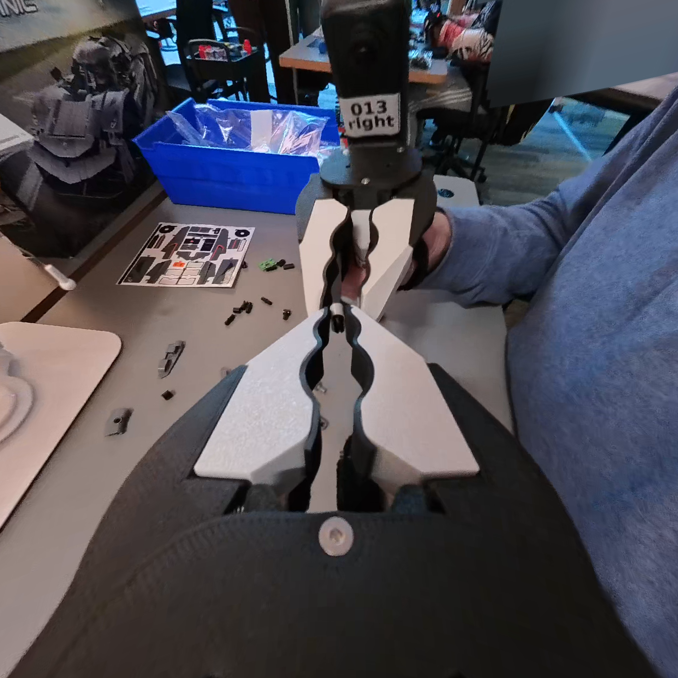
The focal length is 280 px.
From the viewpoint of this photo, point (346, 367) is 32.7 centimeters away.
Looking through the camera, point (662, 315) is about 18.5 centimeters away.
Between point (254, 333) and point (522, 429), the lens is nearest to point (522, 429).
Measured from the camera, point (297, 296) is 38.9 centimeters away.
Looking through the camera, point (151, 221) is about 47.8 centimeters away.
